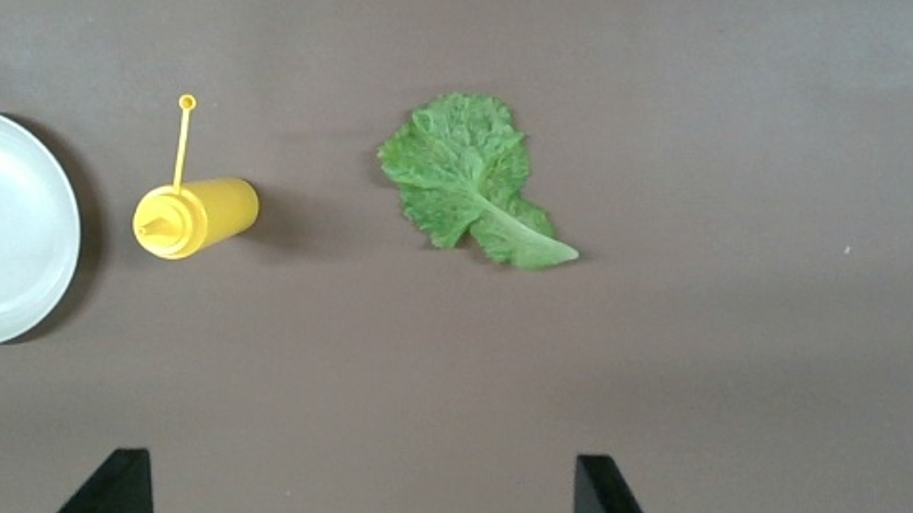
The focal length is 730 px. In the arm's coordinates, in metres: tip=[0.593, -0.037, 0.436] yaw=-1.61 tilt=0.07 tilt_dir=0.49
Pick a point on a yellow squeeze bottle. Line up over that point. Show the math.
Yellow squeeze bottle: pixel (182, 219)
Where the gripper would land: (419, 251)
Gap right in the picture ~ -0.144 m
Gap up in the picture ~ 0.039 m
Picture right, in the arm's axes = (cos(yaw), sin(yaw)) = (cos(-1.61), sin(-1.61)) = (-0.039, -0.999)
Picture up, in the arm's axes = (-sin(yaw), cos(yaw)) = (0.999, -0.039)
Move = gap right * picture right + gap up * picture up = -0.144 * (-0.039, -0.999) + 0.039 * (0.999, -0.039) = (0.045, 0.142) m
Goal = tip + move = (0.593, -0.037) + (0.045, 0.142) = (0.638, 0.105) m
Length of the move = sqrt(0.045**2 + 0.142**2) = 0.149 m
Lined up already (within 0.02 m)? 0.149 >= 0.02, so no
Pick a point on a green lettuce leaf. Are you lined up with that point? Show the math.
Green lettuce leaf: pixel (456, 159)
Where the gripper would land: (419, 251)
Gap right in the picture ~ 0.031 m
Gap up in the picture ~ 0.074 m
Picture right, in the arm's axes = (cos(yaw), sin(yaw)) = (cos(-1.61), sin(-1.61)) = (-0.039, -0.999)
Picture up, in the arm's axes = (-sin(yaw), cos(yaw)) = (0.999, -0.039)
Move = gap right * picture right + gap up * picture up = 0.031 * (-0.039, -0.999) + 0.074 * (0.999, -0.039) = (0.073, -0.034) m
Goal = tip + move = (0.593, -0.037) + (0.073, -0.034) = (0.666, -0.071) m
Length of the move = sqrt(0.073**2 + (-0.034)**2) = 0.081 m
Lined up (within 0.02 m)? 0.081 >= 0.02, so no
